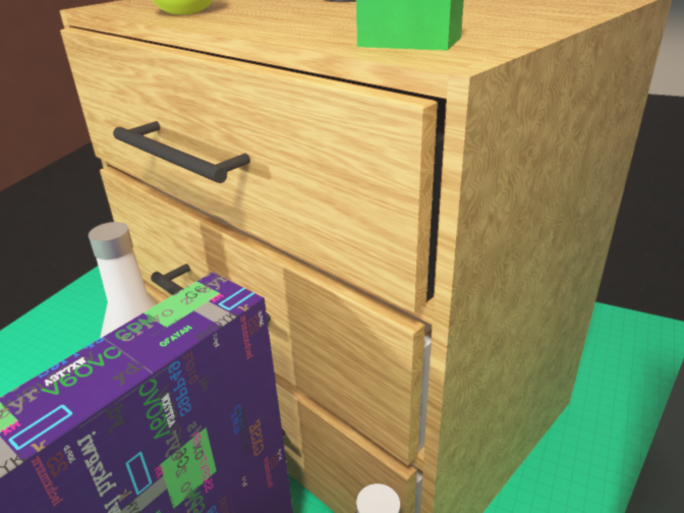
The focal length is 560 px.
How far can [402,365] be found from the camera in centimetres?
37.0

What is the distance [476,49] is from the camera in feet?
1.023

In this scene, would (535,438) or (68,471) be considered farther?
(535,438)

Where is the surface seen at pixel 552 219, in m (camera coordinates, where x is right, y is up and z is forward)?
(0.151, 0.027, 0.410)

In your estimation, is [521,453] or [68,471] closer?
[68,471]

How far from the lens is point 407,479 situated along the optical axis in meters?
0.425

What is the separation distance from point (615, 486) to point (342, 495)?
279mm

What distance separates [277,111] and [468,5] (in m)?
0.193

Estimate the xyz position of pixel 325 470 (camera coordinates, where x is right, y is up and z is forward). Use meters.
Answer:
(-0.016, -0.197, 0.515)

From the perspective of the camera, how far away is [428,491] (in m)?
0.432

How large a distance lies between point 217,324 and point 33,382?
0.106 m

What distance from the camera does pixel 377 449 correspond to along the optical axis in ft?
1.467

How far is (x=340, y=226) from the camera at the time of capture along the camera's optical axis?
354 mm

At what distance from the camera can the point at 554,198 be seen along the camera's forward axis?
15.70 inches

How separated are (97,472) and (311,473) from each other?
0.275 meters

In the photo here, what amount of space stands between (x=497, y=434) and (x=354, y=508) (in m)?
0.143

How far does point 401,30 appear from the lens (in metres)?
0.316

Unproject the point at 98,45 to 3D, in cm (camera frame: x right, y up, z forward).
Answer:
(-21.1, 18.2, 47.8)

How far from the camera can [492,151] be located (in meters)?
0.305

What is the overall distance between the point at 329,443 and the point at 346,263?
0.200 metres
